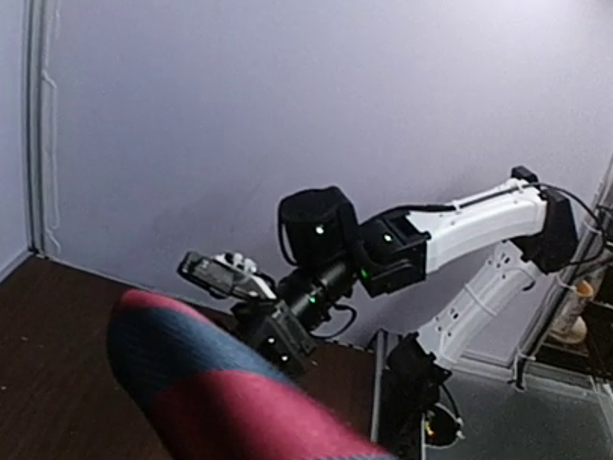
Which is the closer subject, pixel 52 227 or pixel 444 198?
pixel 444 198

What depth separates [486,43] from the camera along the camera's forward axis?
0.702m

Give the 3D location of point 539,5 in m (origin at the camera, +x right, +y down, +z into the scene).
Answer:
(0.351, -0.336, 0.661)

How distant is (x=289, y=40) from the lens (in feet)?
2.465

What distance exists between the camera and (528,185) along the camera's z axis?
0.605m

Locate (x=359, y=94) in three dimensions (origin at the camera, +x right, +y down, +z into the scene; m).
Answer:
(0.084, -0.210, 0.771)

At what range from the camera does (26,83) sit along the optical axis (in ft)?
2.670

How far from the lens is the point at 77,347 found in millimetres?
744

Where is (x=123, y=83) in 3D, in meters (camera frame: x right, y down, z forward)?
(-0.313, -0.257, 0.821)

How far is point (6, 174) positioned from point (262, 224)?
48.8 cm

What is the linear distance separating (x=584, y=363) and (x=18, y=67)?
1.306 m

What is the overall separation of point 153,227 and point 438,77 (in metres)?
0.575

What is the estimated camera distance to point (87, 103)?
847 mm

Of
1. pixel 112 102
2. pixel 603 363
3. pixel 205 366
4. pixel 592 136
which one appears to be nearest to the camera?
pixel 205 366

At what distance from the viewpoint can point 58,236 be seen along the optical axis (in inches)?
38.94

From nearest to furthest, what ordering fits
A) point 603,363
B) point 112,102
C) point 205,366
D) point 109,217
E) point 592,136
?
1. point 205,366
2. point 592,136
3. point 112,102
4. point 109,217
5. point 603,363

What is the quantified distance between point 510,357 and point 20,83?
1.061 metres

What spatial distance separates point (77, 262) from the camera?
39.66 inches

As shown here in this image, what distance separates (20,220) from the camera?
901 millimetres

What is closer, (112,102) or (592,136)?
(592,136)

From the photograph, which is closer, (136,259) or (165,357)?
(165,357)

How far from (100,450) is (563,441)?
769mm

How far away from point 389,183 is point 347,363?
31.5 cm
